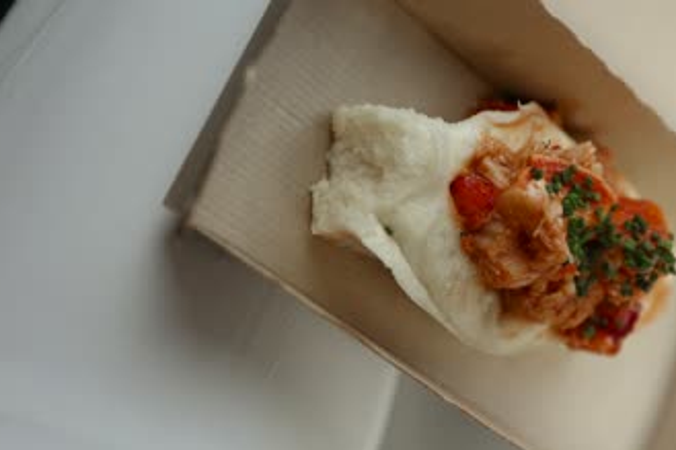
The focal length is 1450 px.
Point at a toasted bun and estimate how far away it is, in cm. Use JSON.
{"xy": [420, 210], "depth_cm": 41.2}
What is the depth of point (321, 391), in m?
0.43
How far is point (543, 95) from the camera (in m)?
0.45
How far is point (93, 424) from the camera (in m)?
0.38
